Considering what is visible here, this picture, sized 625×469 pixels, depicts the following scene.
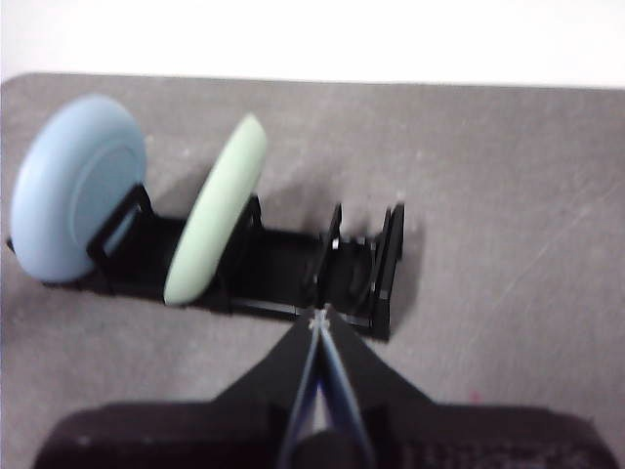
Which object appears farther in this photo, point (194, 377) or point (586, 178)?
point (586, 178)

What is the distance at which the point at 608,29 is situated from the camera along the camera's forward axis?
2.067ft

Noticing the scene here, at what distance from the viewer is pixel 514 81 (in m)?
0.72

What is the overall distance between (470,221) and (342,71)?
39.1 cm

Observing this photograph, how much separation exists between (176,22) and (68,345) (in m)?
0.57

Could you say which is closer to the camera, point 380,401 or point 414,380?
point 380,401

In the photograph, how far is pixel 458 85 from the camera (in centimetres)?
73.0

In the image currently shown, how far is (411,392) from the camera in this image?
8.4 centimetres

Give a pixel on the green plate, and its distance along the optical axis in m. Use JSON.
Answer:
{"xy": [216, 222], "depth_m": 0.342}

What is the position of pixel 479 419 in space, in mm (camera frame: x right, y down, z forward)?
(20, 24, 56)

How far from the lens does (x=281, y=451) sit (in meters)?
0.07

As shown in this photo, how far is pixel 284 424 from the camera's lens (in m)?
0.07

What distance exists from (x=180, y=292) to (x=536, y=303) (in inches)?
13.43

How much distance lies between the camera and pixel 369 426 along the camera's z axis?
0.224 ft

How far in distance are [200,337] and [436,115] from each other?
472 millimetres

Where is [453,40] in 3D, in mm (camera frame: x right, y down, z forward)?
(208, -301, 691)

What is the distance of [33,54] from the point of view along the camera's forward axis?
0.88 metres

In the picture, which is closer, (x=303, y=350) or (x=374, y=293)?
(x=303, y=350)
